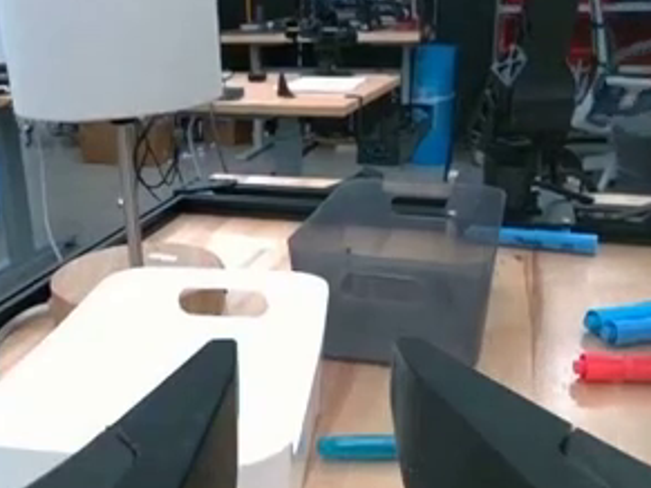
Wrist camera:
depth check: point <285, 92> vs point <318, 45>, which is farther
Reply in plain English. Looking at point <285, 92> and point <318, 45>, the one further back is point <318, 45>.
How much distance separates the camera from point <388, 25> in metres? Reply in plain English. The estimated depth of point <388, 25> from the camera is 4.65 m.
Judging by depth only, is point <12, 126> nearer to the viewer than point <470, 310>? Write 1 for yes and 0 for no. 0
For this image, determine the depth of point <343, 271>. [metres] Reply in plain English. The distance between the lens and point <343, 271> is 0.48 m.
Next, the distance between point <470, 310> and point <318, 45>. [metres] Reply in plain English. Point <470, 310> and point <318, 45> are 4.10 m apart.
